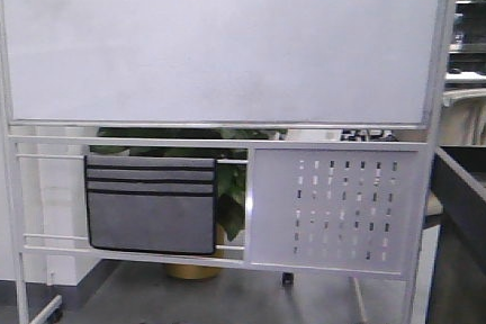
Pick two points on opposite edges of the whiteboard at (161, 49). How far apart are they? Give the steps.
Real size ≈ 116.6 cm
Edges: (3, 49), (439, 49)
Size in the image = 439 - 3 = 436 px
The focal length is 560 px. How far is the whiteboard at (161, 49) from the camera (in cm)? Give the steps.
Depth = focal length * real size / size in the image = 560 * 116.6 / 436 = 149.8 cm
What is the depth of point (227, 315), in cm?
221.2
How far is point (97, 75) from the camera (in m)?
1.580
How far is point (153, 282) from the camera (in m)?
2.525
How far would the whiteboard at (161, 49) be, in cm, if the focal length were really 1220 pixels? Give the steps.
Depth = focal length * real size / size in the image = 1220 * 116.6 / 436 = 326.3 cm
